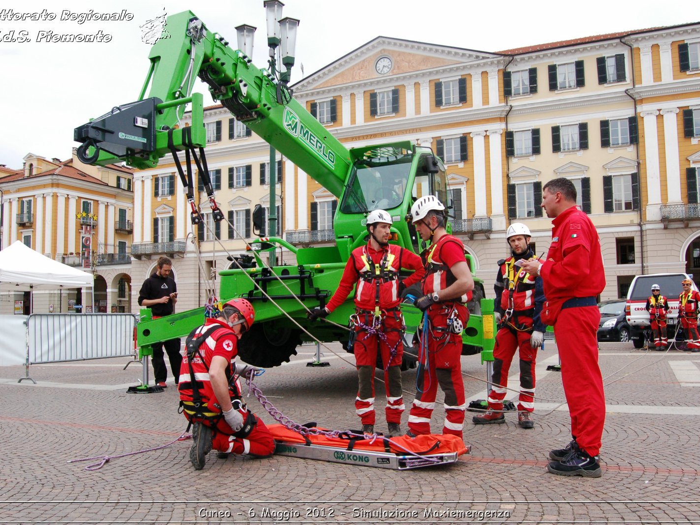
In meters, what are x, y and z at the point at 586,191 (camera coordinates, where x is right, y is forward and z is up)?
(14.57, 36.51, 4.37)

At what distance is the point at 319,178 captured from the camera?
29.8ft

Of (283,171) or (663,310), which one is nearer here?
(663,310)

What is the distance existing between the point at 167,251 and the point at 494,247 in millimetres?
26354

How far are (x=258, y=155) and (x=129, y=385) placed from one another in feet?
120

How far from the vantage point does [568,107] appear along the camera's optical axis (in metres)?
37.0

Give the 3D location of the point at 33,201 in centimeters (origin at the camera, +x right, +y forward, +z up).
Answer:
(-3143, 5928, 611)

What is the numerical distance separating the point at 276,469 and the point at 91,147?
379cm

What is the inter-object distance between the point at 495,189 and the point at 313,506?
36.4m

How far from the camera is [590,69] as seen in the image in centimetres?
3670

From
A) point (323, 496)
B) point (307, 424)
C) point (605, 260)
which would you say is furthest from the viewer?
point (605, 260)

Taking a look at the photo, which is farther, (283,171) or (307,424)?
(283,171)

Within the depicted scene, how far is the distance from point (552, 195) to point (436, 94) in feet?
121

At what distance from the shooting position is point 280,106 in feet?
26.6

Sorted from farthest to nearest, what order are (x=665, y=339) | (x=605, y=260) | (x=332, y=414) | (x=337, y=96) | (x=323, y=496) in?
(x=337, y=96) > (x=605, y=260) > (x=665, y=339) > (x=332, y=414) > (x=323, y=496)

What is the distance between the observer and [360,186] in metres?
8.81

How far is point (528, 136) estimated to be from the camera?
3785 cm

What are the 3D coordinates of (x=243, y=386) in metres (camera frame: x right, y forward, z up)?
(-1.77, 9.90, -2.06)

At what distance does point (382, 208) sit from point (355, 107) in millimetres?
34812

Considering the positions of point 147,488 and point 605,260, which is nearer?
point 147,488

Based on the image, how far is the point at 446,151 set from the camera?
130 ft

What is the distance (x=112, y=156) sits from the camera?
630cm

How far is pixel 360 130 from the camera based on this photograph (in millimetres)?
41402
